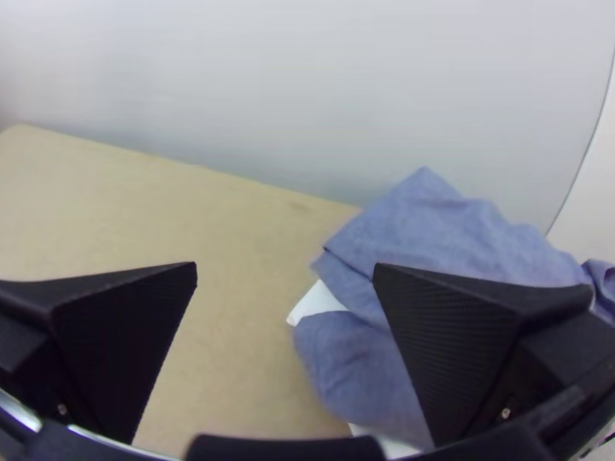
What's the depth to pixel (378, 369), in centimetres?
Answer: 18.1 centimetres
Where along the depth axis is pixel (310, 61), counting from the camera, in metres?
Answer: 0.409 metres
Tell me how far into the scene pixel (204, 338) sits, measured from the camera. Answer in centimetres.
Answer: 25.9 centimetres
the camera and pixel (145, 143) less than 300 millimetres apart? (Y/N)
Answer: N
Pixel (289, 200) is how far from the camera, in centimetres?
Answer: 47.1 centimetres
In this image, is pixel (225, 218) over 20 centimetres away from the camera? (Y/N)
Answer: Y
